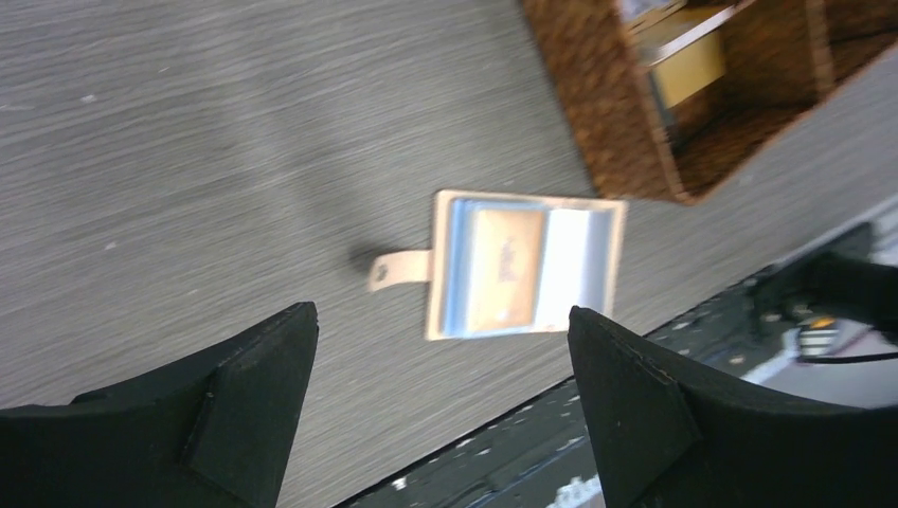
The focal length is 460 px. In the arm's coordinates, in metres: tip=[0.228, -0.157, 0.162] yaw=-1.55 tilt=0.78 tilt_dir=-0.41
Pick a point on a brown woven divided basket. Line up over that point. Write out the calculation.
Brown woven divided basket: pixel (800, 42)
Spot straight below the gripper: (349, 244)
Error right in the picture ≈ 0.301 m
Error up in the picture ≈ 0.134 m
Picture right, in the arm's axes = (cos(yaw), sin(yaw)) = (cos(-1.55), sin(-1.55)) = (0.021, -1.000)
Picture up, in the arm's axes = (-sin(yaw), cos(yaw)) = (1.000, 0.021)
Move = error right × picture right + error up × picture up = 0.301 × (0.021, -1.000) + 0.134 × (1.000, 0.021) = (0.140, -0.298) m
Target = tip + move = (0.228, -0.157) + (0.140, -0.298) = (0.368, -0.455) m
Length of the move = √(0.140² + (-0.298)²) = 0.329 m
Lined up to begin with (within 0.02 m)? 0.329 ≥ 0.02, so no
